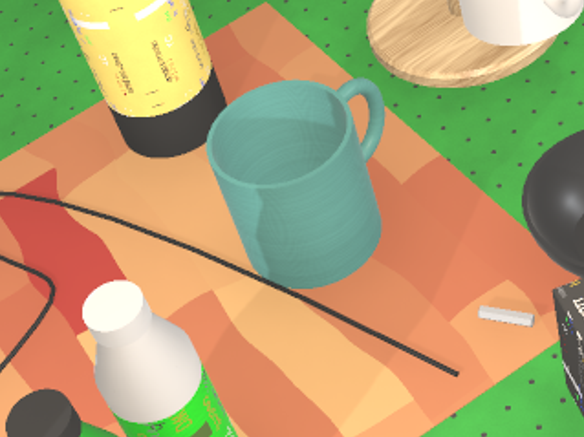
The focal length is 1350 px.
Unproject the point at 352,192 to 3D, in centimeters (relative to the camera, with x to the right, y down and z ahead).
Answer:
(3.4, -1.5, 77.0)

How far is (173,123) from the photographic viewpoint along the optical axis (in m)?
0.887

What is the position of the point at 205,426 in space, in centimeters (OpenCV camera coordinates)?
(-4.3, 10.5, 67.7)

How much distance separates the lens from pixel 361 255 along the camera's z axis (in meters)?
0.802

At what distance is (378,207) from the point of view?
82.1 cm

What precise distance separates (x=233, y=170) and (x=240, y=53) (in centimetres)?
17.7

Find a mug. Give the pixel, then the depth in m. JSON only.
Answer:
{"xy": [315, 207], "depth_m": 0.756}

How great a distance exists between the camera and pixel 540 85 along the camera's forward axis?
87.3 centimetres

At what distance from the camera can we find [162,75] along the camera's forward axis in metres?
0.858

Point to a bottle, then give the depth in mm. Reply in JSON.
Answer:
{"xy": [163, 401], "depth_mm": 645}

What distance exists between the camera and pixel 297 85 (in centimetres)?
79.2

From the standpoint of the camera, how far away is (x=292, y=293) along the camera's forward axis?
0.802m

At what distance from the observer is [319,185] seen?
0.746m
